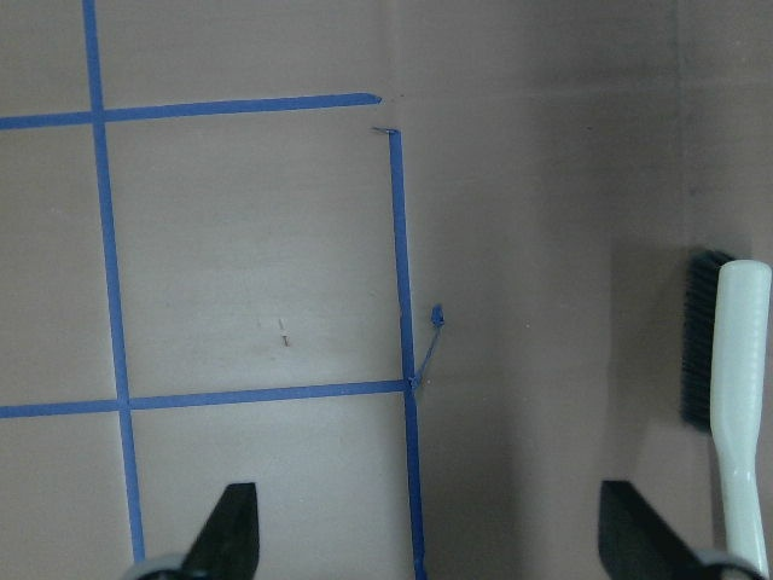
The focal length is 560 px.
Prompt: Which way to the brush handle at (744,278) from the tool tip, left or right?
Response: right

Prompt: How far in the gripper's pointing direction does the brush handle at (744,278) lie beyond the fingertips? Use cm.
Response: 26.2

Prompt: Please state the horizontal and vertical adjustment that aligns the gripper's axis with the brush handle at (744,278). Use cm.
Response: right: 24.8; up: 3.9

